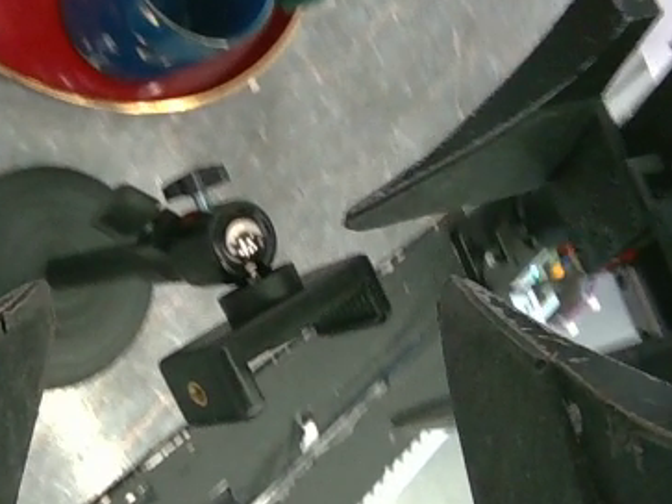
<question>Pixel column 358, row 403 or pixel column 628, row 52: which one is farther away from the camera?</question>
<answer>pixel column 358, row 403</answer>
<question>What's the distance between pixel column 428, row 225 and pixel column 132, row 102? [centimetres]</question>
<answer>My estimate is 26.1 cm.</answer>
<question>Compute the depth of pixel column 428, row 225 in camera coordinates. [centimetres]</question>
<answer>55.6 cm or so.</answer>
